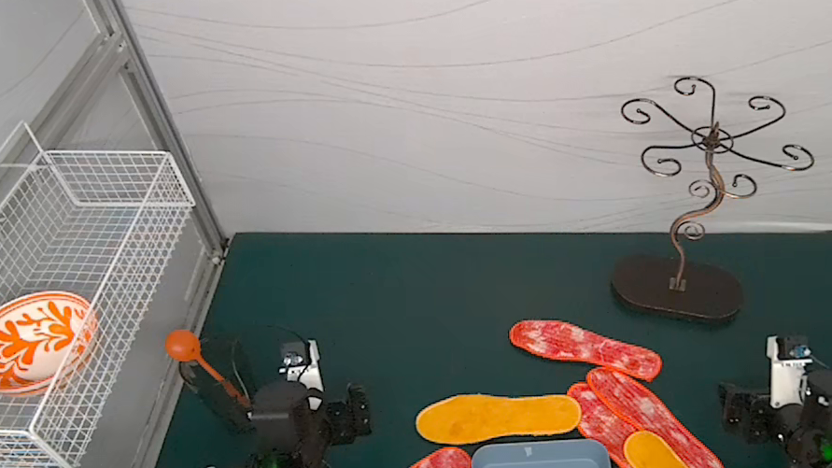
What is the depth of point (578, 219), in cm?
125.3
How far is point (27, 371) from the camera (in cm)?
66.4
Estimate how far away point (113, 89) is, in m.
0.971
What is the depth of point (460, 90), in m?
1.039
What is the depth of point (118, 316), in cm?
67.6
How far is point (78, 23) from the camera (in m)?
0.896
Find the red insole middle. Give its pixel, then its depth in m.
(644, 412), 1.002 m
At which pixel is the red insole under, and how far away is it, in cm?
(595, 423), 99.5 cm
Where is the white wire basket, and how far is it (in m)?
(3, 354), 0.659 m
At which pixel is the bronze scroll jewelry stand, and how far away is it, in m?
(662, 283), 1.154 m
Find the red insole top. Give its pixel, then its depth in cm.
(542, 338), 109.2 cm
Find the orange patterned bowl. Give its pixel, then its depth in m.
(26, 343), 0.676 m
